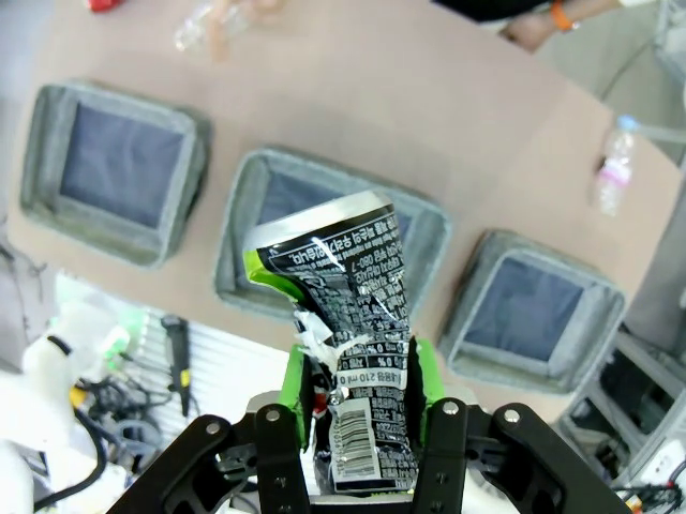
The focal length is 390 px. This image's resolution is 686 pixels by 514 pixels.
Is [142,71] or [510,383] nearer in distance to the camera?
[142,71]

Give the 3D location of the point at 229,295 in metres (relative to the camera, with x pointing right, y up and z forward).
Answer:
(-0.157, -0.041, 0.542)

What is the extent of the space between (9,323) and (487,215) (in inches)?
93.31

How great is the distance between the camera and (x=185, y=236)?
571mm

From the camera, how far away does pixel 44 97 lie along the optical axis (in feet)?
1.399

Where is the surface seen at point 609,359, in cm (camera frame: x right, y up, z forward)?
(126.9, -43.9, 150.2)

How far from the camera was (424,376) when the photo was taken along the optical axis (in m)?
0.116

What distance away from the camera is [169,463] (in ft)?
0.287

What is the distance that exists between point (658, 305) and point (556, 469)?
2.323 meters

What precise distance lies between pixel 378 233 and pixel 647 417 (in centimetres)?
223.8

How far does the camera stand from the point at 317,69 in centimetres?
49.9

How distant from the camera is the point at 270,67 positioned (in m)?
0.497

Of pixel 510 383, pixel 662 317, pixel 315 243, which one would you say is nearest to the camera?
pixel 315 243

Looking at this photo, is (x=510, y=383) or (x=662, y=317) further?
(x=662, y=317)

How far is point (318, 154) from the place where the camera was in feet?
1.768

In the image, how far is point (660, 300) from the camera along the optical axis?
163.2cm

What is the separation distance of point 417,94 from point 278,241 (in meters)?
0.488
